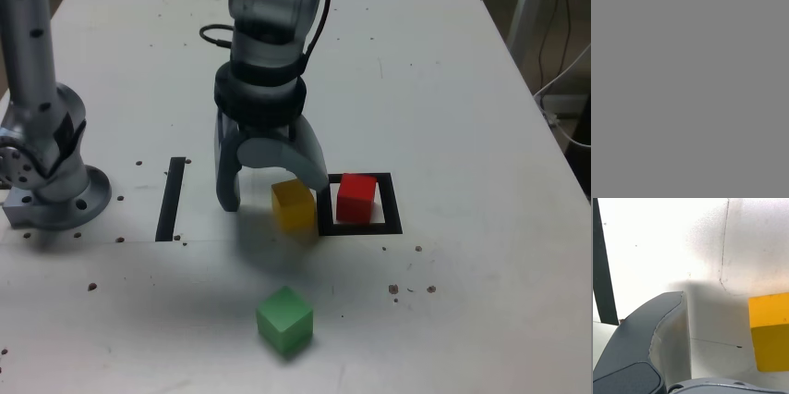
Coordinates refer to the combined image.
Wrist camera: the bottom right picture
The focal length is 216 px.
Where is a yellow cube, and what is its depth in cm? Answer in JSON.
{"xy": [784, 330], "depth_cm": 13.2}
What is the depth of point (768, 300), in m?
0.156
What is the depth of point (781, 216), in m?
0.134
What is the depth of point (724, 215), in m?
0.140
